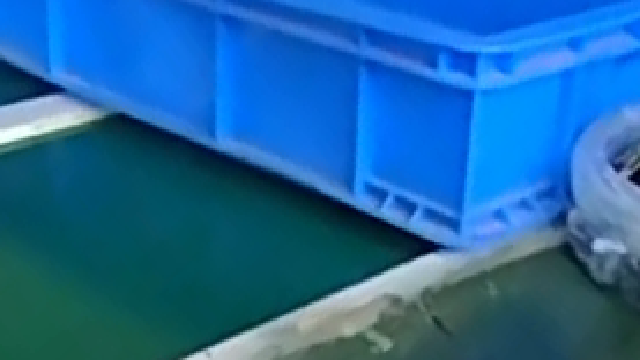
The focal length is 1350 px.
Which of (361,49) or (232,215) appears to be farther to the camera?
(232,215)

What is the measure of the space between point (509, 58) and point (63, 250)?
1.330 ft

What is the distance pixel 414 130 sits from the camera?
73.1 centimetres

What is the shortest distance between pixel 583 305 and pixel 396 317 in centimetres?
12.0

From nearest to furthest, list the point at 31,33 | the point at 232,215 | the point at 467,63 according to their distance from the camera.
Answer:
the point at 467,63
the point at 232,215
the point at 31,33

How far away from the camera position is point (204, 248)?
86.9 centimetres

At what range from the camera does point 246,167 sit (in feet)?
2.723

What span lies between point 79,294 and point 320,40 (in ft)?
1.024

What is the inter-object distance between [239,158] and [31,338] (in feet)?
0.869

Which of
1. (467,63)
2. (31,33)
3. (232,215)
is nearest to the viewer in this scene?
(467,63)

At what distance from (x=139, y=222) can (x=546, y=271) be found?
0.298 meters

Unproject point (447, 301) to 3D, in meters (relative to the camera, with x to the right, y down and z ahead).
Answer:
(0.062, 0.059, 0.659)

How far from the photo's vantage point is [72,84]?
3.163 ft

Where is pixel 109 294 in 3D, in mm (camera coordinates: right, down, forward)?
(-145, 79, 930)

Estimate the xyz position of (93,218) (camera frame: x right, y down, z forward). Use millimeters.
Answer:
(-158, 27, 937)

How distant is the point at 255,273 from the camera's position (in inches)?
33.14

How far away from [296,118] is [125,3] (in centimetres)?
17.6

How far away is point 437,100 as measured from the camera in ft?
2.329

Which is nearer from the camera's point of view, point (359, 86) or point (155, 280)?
point (359, 86)

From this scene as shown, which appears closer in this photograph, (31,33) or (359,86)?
(359,86)

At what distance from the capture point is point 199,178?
0.863m

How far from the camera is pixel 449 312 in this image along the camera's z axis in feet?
2.150

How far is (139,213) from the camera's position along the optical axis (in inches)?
35.56
